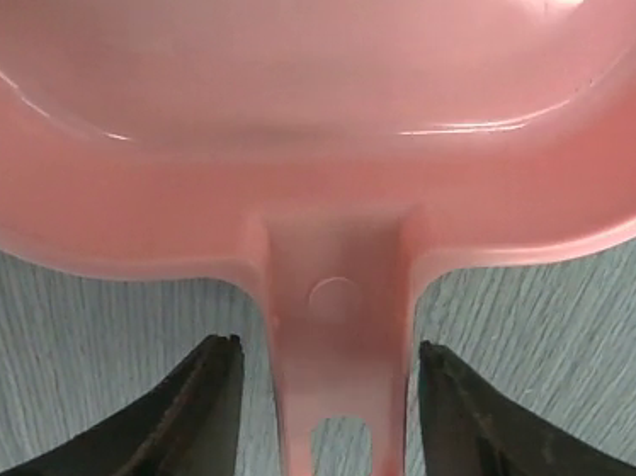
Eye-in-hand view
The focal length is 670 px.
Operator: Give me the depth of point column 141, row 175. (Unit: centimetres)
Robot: From where the picture was taken, point column 141, row 175 is about 12.2 centimetres away.
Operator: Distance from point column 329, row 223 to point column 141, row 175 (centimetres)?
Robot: Measured point to point, point column 141, row 175 and point column 329, row 223 are 3.6 centimetres apart.
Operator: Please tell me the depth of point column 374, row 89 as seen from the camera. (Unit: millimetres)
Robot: From where the picture was taken, point column 374, row 89 is about 122 millimetres away.
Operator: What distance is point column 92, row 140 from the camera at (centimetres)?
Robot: The distance between the lens and point column 92, row 140 is 12.4 centimetres.
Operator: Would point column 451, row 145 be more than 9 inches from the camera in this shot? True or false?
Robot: false
